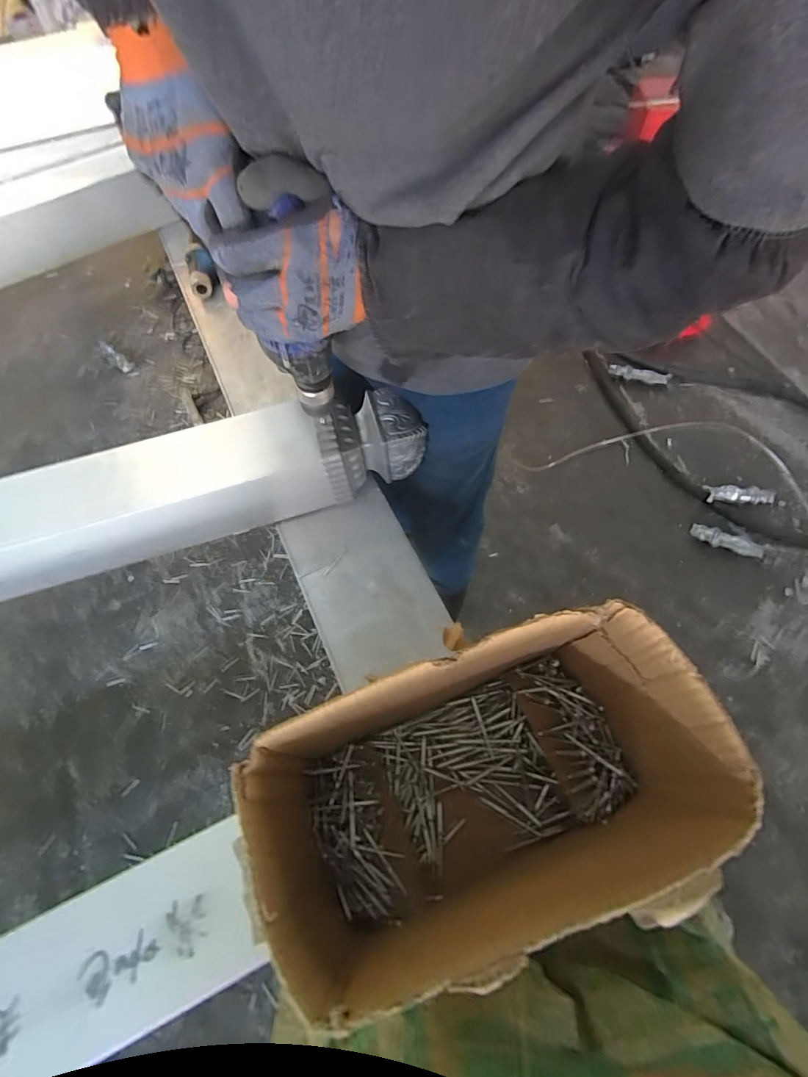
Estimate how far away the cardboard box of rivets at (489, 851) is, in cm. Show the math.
Opposite edges: (256, 908), (723, 708)
Actual size ≈ 33.8 cm
Size in the image = sqrt((723 - 256)^2 + (908 - 708)^2) = 508 px
Focal length ≈ 440 px
Distance from the camera = focal length * actual size / size in the image = 440 * 33.8 / 508 = 29.3 cm
